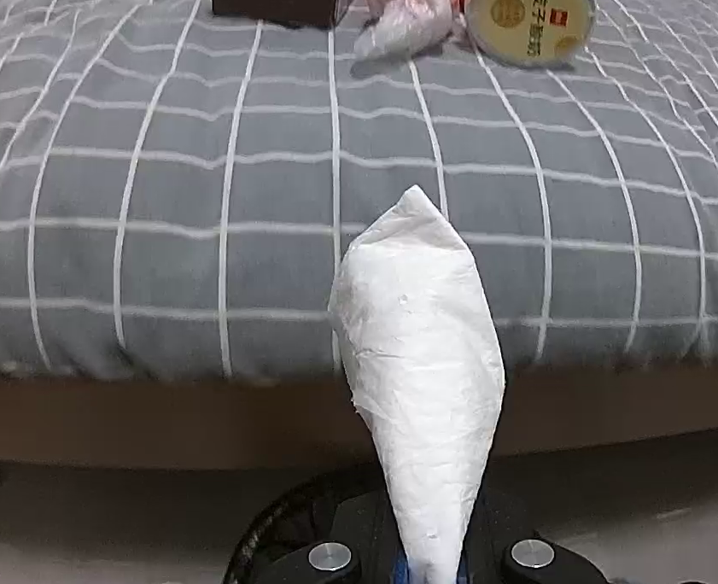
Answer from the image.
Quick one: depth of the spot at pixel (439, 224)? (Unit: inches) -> About 4.6 in
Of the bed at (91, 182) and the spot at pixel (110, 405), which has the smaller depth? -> The bed at (91, 182)
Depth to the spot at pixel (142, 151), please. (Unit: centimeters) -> About 22.9 cm
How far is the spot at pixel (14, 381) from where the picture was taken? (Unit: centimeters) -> About 23.4 cm
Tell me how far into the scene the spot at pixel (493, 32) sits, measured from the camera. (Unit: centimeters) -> About 30.9 cm
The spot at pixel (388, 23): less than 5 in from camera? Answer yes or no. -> No
